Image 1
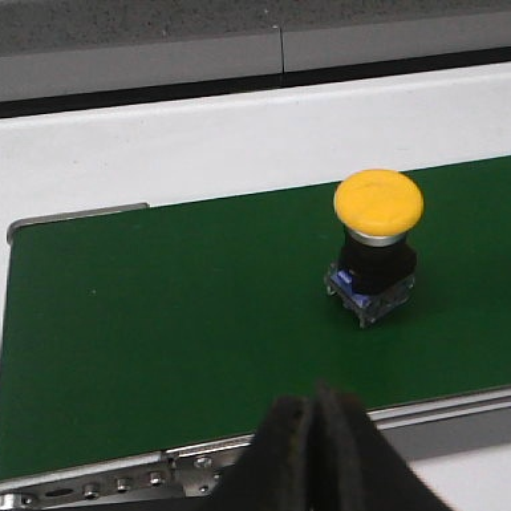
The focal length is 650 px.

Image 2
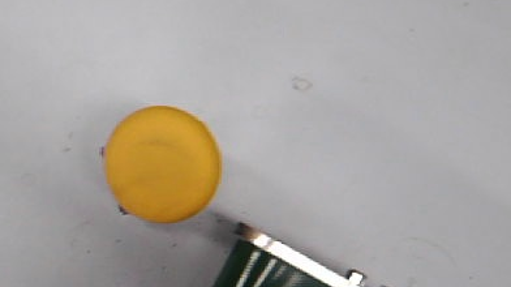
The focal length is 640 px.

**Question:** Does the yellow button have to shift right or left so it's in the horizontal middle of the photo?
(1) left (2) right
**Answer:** (2) right

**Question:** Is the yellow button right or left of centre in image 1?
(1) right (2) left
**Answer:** (1) right

